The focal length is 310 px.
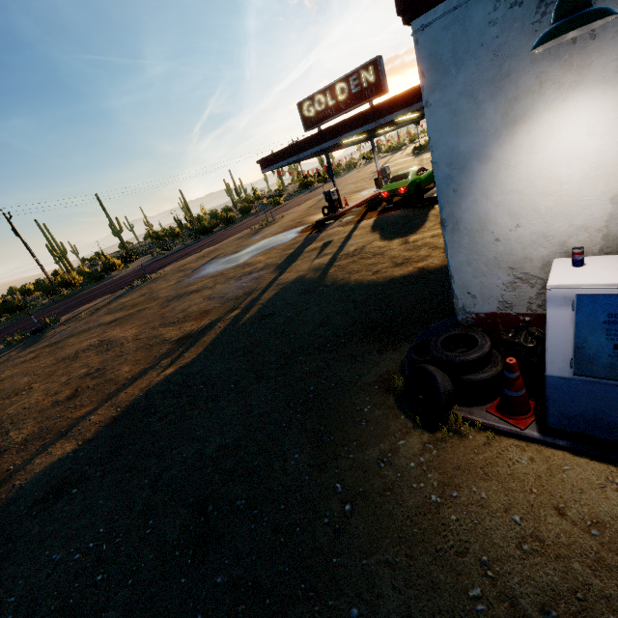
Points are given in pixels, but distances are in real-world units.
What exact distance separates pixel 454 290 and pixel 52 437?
873 centimetres

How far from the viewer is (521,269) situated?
11.2 ft

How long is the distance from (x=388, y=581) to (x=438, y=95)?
456 centimetres

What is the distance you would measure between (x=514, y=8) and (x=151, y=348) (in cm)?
1057

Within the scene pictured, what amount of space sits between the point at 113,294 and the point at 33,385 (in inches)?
452

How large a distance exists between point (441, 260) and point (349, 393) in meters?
5.16

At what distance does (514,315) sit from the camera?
371cm

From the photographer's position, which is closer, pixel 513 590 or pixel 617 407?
pixel 513 590

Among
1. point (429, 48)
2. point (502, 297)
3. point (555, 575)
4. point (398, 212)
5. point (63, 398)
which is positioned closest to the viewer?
point (555, 575)

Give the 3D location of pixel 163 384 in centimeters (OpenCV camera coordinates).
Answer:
(-345, 180, 733)

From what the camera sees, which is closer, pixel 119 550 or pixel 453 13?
pixel 453 13

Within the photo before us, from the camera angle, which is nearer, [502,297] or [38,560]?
[502,297]

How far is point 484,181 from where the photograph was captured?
10.6ft

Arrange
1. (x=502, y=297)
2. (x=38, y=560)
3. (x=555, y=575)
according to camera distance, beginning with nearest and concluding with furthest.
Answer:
1. (x=555, y=575)
2. (x=502, y=297)
3. (x=38, y=560)

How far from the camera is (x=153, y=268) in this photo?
25.4 metres

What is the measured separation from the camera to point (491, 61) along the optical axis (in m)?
2.75

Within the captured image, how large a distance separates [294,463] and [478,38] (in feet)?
16.2

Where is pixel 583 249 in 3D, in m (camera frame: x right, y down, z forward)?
(2.49, -0.54, 2.80)

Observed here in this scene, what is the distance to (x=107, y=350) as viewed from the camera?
36.2 feet

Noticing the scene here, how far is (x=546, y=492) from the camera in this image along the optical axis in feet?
9.07

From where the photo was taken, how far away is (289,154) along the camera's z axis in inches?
696

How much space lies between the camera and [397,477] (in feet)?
11.1

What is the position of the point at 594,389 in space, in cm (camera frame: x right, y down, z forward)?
(250, 71, 270)
